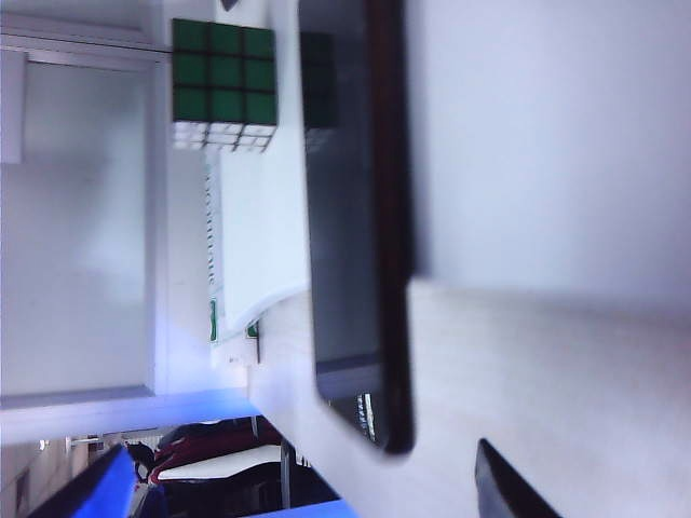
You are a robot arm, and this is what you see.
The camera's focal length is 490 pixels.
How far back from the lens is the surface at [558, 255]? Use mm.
about 81 mm
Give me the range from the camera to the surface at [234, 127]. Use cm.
about 28.5 cm
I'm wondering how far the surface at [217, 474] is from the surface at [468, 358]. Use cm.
about 208.2 cm
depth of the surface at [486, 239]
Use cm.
about 10.0 cm
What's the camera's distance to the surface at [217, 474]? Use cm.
about 201.6 cm
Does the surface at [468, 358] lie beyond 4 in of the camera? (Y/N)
Y
